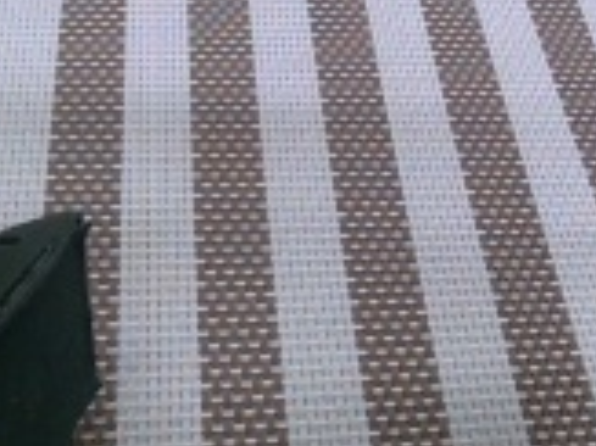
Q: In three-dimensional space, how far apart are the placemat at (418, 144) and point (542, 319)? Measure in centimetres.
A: About 3.7 cm.
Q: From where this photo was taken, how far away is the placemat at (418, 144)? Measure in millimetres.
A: About 138 mm.
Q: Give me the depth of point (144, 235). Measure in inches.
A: About 4.8 in.
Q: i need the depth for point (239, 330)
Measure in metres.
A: About 0.116 m.
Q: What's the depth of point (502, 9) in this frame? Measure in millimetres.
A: About 159 mm.
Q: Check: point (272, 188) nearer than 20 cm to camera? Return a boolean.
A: True
